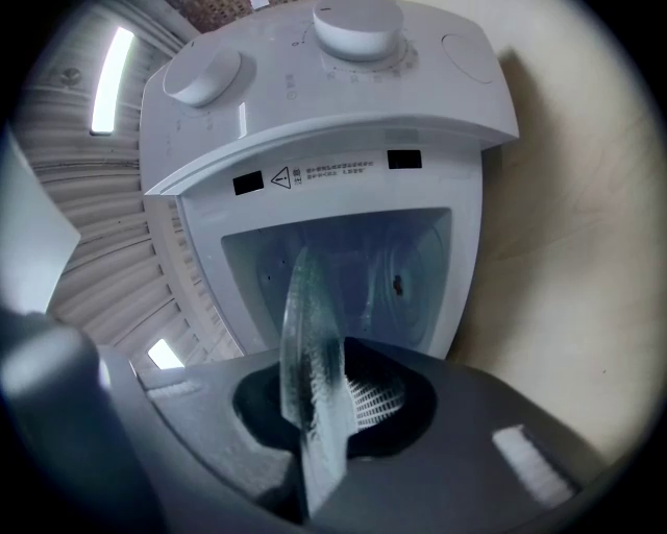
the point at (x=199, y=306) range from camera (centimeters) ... 143.3
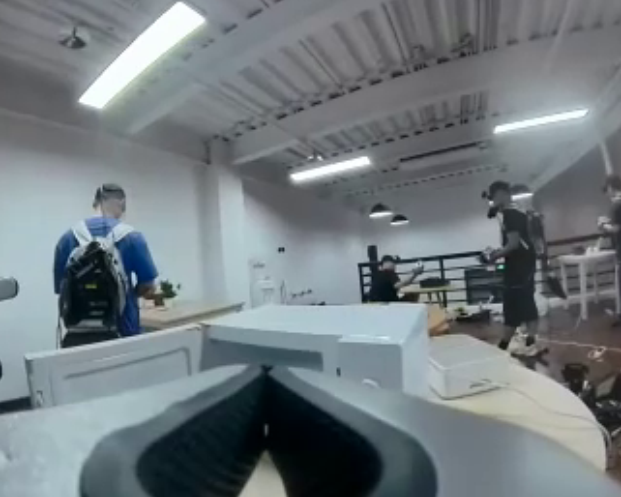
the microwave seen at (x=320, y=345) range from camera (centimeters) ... 46.6
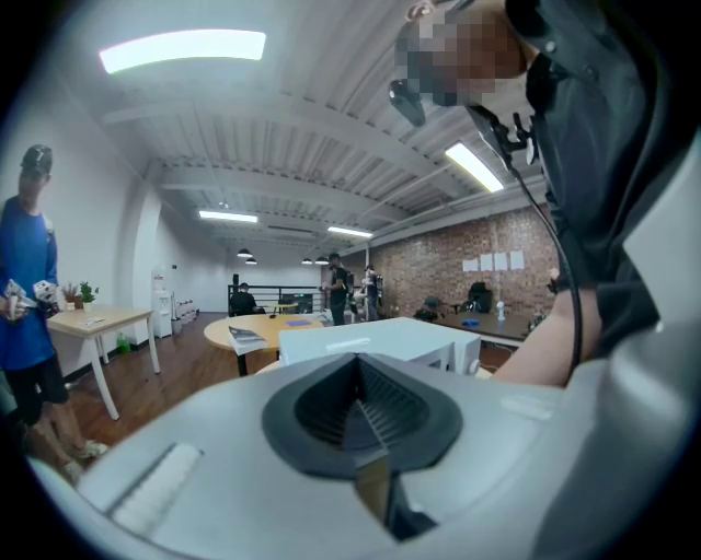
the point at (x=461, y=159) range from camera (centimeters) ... 121.1
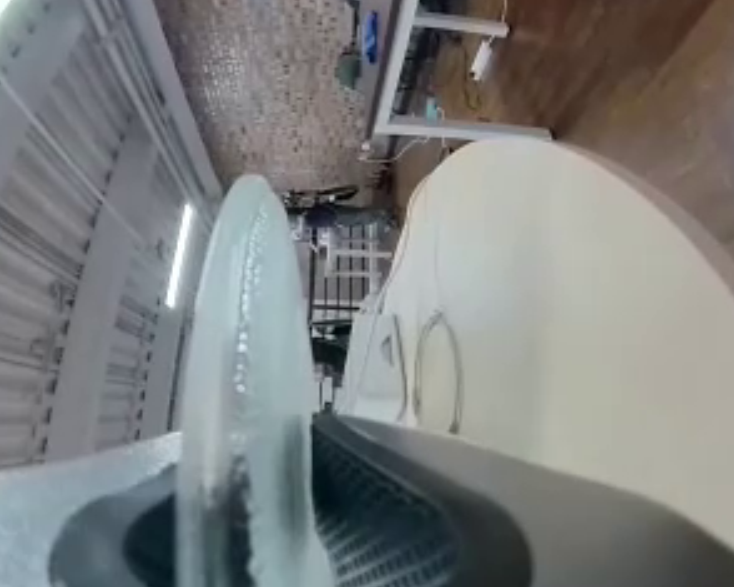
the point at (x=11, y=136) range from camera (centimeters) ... 132.7
